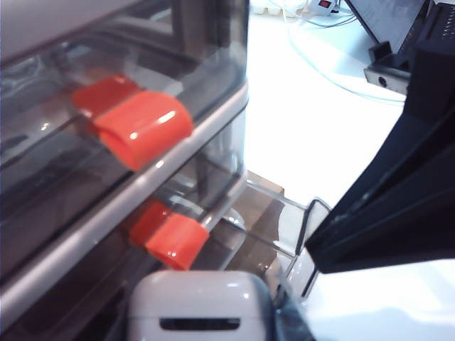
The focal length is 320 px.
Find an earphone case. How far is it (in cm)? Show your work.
Location: (199, 309)
Edge pixels: (128, 305), (272, 305)
Apparent size = 272 − 128 = 144 px
Physical size ≈ 3.8 cm
Distance from the camera = focal length × physical size / apparent size = 320 × 3.8 / 144 = 8.4 cm
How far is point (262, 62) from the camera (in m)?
0.523
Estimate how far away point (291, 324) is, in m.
0.080
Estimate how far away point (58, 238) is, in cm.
8.0
